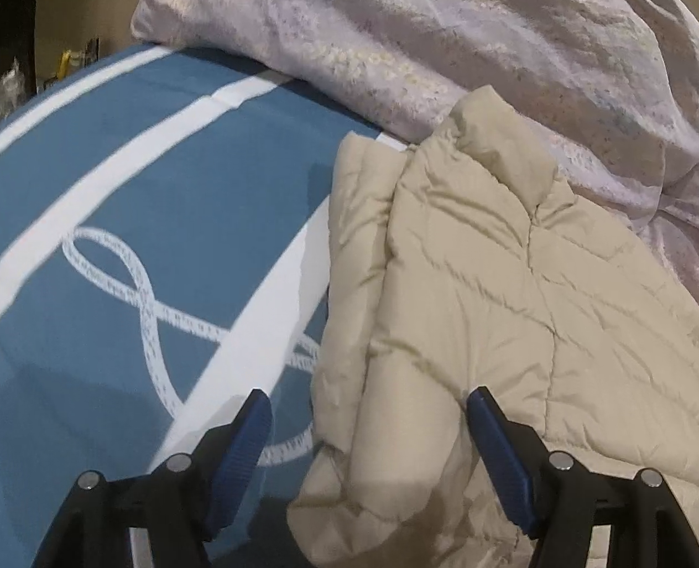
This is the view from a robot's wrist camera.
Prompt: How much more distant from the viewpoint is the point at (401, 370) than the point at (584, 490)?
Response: 0.052m

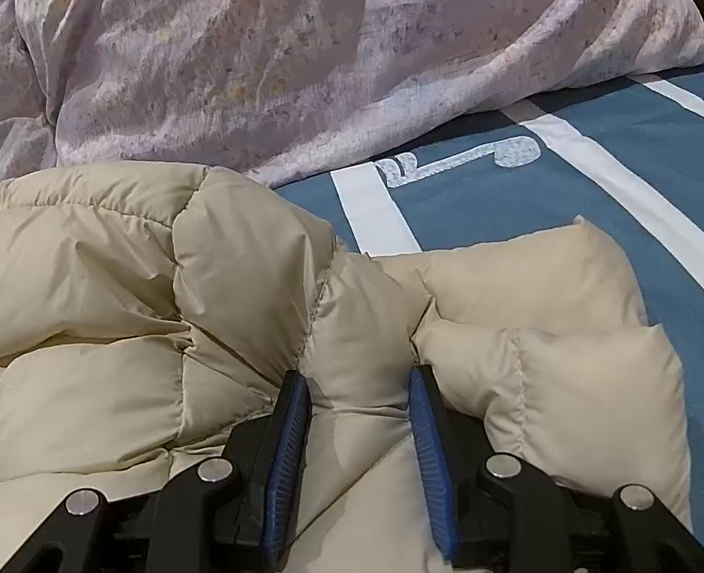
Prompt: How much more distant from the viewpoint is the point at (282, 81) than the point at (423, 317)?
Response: 0.140m

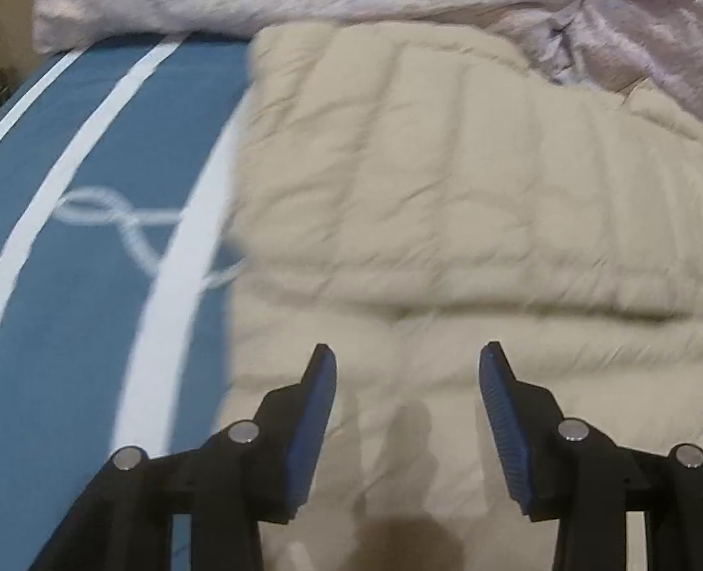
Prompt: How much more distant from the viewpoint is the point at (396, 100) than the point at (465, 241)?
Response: 0.031m

